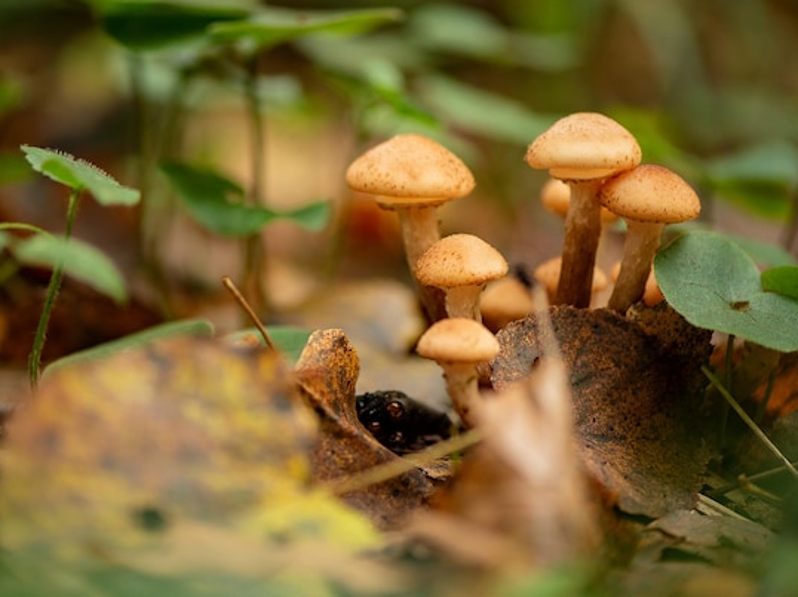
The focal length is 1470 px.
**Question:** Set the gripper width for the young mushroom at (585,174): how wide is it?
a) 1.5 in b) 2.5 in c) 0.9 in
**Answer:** c

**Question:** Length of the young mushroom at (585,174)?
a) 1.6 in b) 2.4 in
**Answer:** a

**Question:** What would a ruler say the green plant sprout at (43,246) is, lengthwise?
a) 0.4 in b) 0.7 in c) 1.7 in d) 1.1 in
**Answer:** c

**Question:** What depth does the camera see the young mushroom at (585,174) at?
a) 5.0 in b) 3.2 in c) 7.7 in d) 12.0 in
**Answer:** d

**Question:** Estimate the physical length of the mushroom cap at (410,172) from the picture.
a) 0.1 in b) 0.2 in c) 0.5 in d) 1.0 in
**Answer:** d

